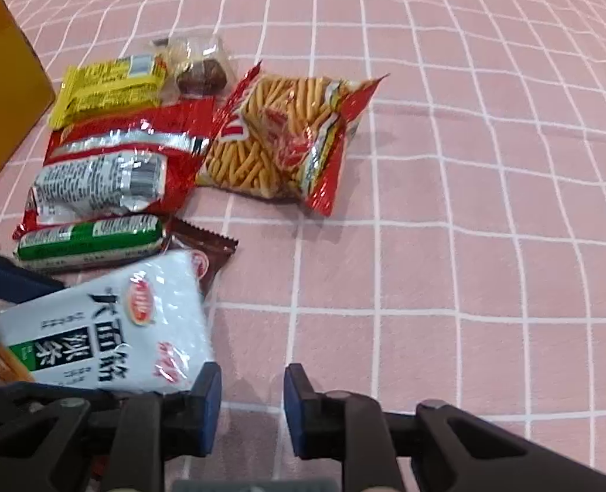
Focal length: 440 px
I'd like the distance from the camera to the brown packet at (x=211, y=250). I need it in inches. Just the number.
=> 7.9
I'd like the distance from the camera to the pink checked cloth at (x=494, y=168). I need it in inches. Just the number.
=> 9.1
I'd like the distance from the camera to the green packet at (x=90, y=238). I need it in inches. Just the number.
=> 7.7
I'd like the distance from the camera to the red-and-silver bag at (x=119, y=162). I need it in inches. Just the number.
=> 8.3
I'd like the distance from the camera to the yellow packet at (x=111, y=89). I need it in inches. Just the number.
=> 10.3
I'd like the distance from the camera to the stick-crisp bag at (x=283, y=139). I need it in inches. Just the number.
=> 7.8
